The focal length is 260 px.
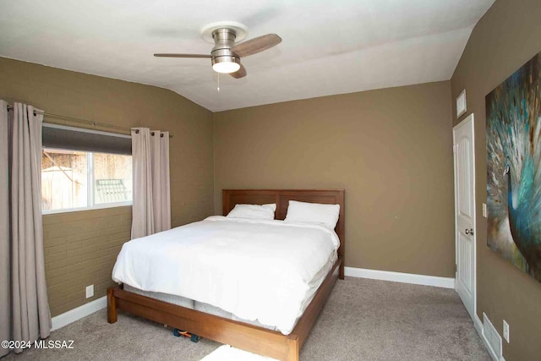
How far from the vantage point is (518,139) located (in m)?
1.52

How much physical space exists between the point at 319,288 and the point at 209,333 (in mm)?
1016

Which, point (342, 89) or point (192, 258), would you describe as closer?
point (192, 258)

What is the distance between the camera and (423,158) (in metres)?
3.35

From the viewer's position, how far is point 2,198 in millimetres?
2062

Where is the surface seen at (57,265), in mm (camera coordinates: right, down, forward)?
(-2019, 811, 2494)

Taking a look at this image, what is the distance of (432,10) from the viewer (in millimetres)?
1970

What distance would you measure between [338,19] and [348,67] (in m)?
1.02

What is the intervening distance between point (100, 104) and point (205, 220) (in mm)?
1879

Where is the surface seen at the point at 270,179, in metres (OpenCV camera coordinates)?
(0.01, -0.01, 4.21)

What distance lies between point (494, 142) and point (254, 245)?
1.98m

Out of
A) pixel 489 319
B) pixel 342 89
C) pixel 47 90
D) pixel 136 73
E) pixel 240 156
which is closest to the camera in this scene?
pixel 489 319

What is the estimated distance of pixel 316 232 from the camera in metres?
2.91

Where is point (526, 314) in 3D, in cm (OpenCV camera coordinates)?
(147, 77, 151)

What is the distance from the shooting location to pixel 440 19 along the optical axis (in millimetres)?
2113

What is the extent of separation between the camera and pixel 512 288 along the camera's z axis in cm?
167

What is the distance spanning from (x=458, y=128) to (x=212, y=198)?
365 centimetres

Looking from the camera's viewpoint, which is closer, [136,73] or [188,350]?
[188,350]

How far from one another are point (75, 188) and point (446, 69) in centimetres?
424

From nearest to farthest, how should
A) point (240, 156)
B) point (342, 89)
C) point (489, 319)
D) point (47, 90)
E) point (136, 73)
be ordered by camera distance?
point (489, 319)
point (47, 90)
point (136, 73)
point (342, 89)
point (240, 156)

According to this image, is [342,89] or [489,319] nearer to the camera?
[489,319]

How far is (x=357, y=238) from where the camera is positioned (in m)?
3.65

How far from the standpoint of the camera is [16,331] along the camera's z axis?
2.10 m
